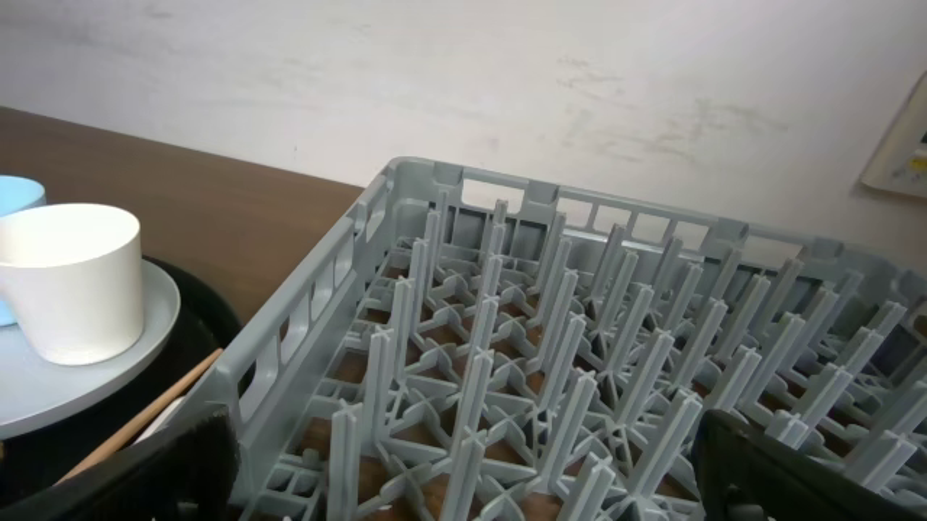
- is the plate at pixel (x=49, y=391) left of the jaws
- yes
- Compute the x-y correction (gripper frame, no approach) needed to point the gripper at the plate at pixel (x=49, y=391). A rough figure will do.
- left: 0.25 m / down: 0.12 m
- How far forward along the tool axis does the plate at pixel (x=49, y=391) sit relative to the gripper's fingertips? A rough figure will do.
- roughly 0.15 m
